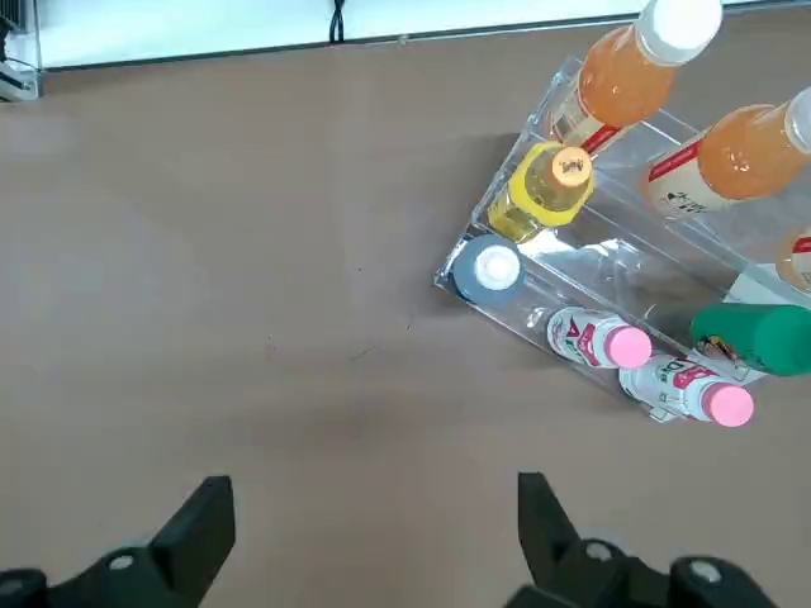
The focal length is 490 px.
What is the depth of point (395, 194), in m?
0.655
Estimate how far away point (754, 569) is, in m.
0.649
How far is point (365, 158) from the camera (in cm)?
65.5
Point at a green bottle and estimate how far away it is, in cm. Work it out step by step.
Pixel: (762, 336)
Edge pixels: (750, 366), (752, 304)
Apparent size = sqrt((752 - 750)**2 + (366 - 304)**2) = 62 px
True size ~ 6.0 cm
Distance from the camera = focal length * true size / apparent size = 490 * 6.0 / 62 = 47.4 cm
